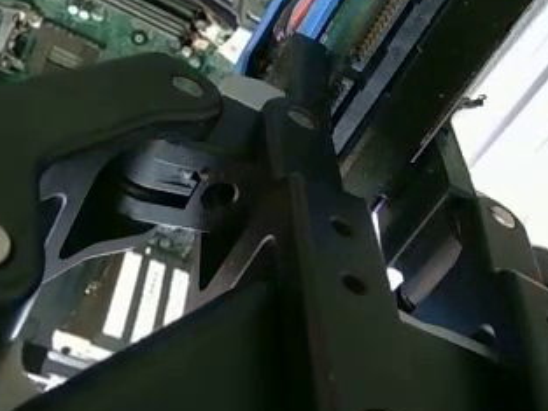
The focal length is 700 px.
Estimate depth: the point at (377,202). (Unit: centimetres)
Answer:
14.3 centimetres
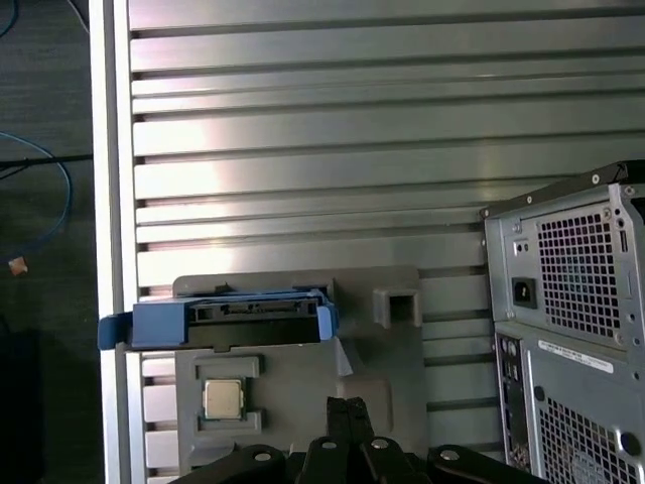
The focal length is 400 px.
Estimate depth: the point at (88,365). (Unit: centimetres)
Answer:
113.2 centimetres
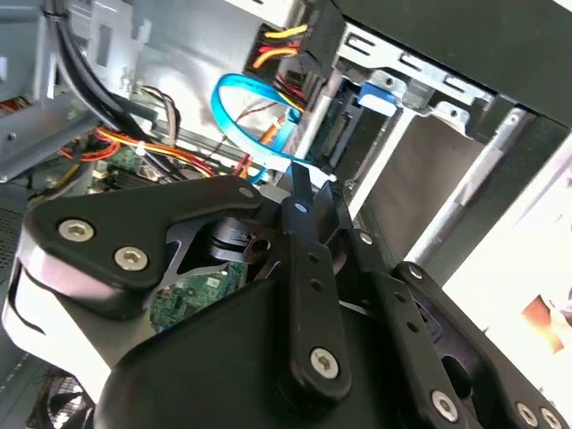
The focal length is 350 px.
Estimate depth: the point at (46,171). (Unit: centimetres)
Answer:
33.8 centimetres
